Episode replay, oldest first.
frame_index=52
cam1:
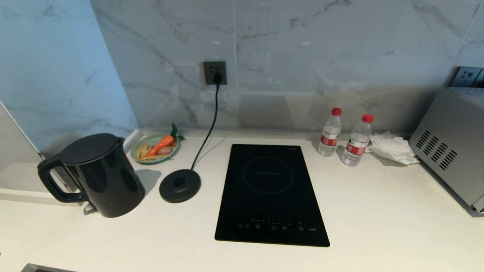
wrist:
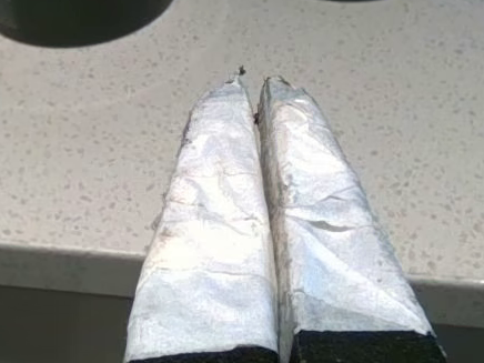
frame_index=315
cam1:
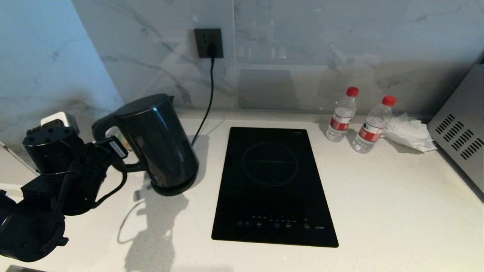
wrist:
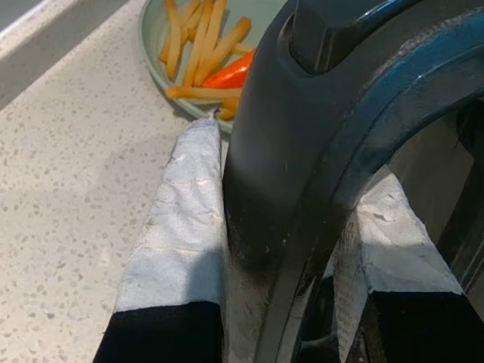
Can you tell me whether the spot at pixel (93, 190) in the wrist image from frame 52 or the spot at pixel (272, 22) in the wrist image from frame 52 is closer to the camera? the spot at pixel (93, 190) in the wrist image from frame 52
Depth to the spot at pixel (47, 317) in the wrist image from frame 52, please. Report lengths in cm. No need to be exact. about 43 centimetres
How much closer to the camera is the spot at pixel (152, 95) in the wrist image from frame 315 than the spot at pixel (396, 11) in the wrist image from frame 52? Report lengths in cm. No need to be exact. 8 centimetres
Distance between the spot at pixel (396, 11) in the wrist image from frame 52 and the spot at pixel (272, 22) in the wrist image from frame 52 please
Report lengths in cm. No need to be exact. about 8 centimetres
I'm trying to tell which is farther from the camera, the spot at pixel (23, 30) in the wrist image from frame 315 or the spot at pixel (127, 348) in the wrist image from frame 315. the spot at pixel (23, 30) in the wrist image from frame 315
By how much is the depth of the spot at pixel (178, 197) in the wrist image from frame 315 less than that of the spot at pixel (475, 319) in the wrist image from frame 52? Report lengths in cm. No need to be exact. 26 centimetres
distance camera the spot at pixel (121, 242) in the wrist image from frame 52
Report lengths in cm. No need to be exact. about 35 centimetres
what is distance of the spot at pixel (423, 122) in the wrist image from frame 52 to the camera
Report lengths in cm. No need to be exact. about 40 centimetres
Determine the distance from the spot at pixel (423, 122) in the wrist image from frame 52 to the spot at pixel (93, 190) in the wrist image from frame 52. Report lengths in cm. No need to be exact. about 18 centimetres
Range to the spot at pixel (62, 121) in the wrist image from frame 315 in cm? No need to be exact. about 36 centimetres
